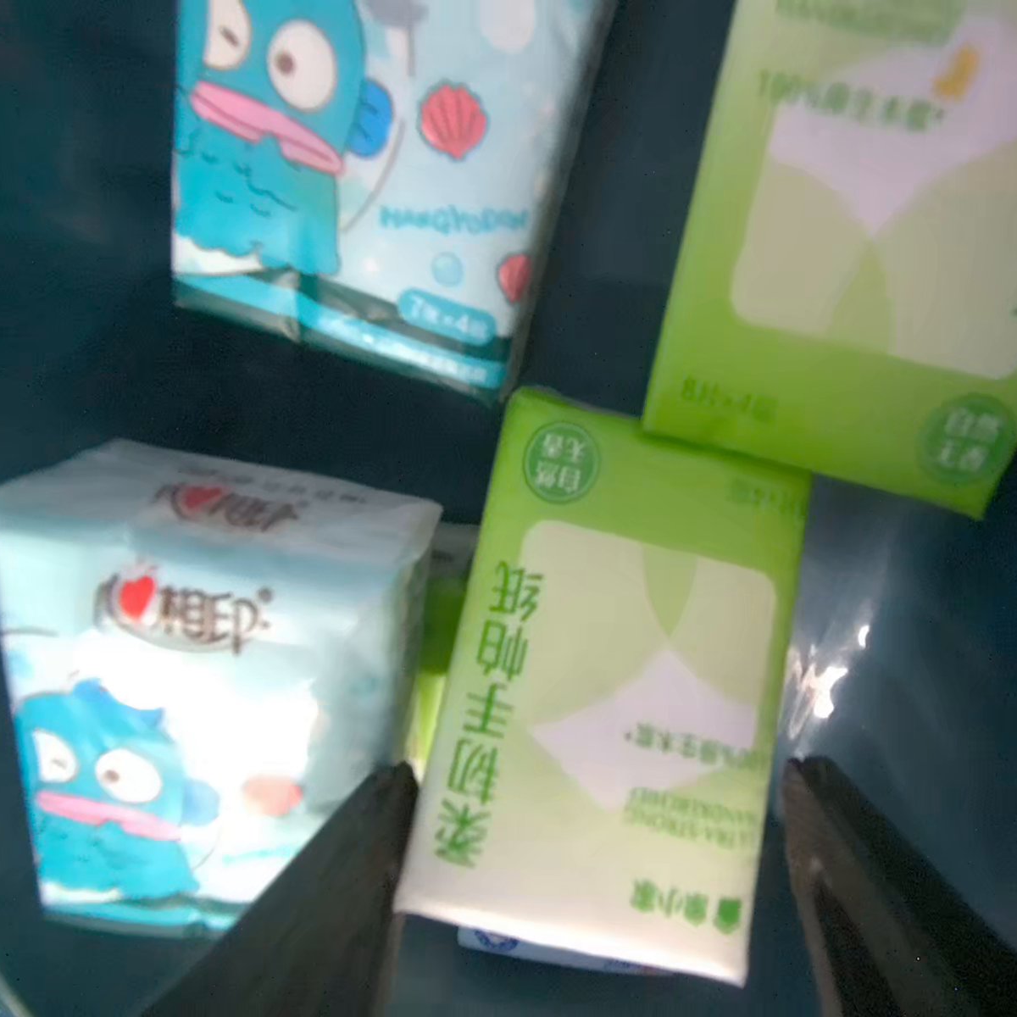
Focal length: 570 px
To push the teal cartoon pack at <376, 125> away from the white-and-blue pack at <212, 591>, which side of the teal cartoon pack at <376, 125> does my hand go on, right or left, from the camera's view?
left

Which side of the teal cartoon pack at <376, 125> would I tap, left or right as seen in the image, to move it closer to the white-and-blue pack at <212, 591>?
right

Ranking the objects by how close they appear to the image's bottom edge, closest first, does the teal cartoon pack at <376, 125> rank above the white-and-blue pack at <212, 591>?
no

